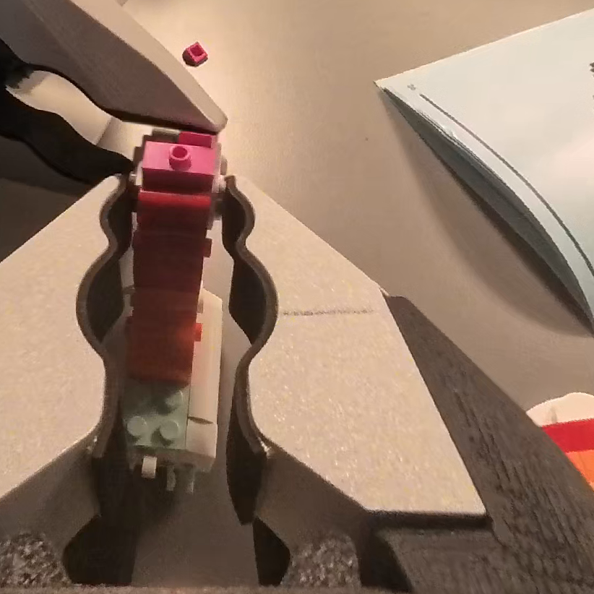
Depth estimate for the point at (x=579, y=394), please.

Estimated at 191 mm.

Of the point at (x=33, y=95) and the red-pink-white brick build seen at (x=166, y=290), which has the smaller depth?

The red-pink-white brick build seen at (x=166, y=290) is nearer the lens.

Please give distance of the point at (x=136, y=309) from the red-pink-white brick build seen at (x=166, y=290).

Around 10 mm, point to point.

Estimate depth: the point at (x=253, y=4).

271 mm or so.

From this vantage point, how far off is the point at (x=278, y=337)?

About 89 mm.

